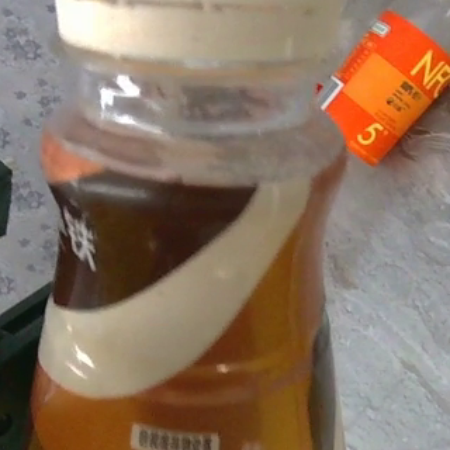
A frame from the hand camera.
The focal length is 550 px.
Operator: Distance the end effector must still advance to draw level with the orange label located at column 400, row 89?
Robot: Roughly 9.9 inches.
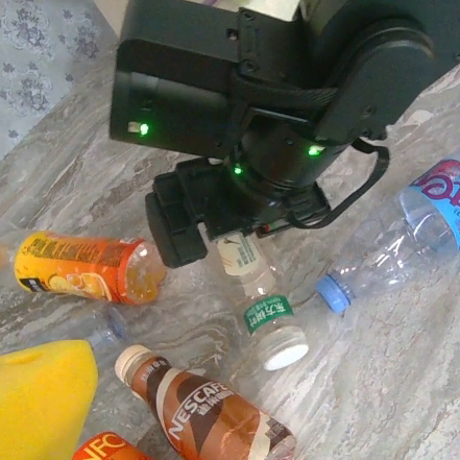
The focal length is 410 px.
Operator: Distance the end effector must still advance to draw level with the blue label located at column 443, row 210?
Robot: Roughly 9.3 inches.
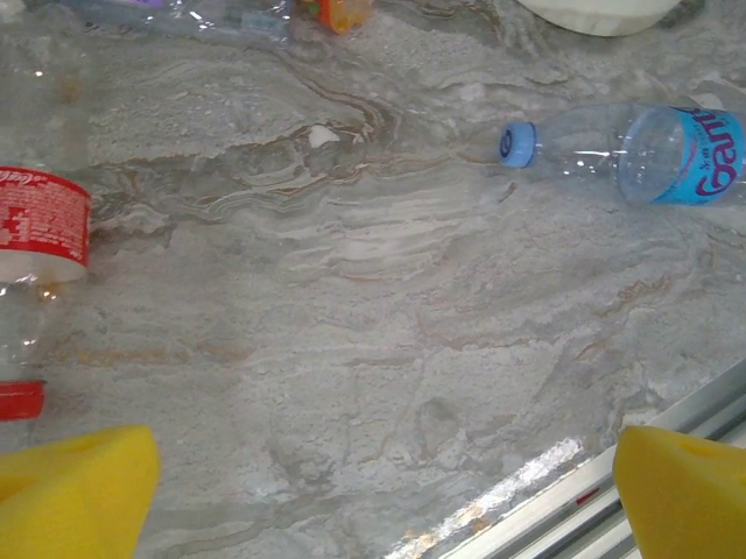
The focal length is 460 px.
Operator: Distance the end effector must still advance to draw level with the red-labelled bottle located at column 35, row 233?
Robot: Roughly 5.8 inches.
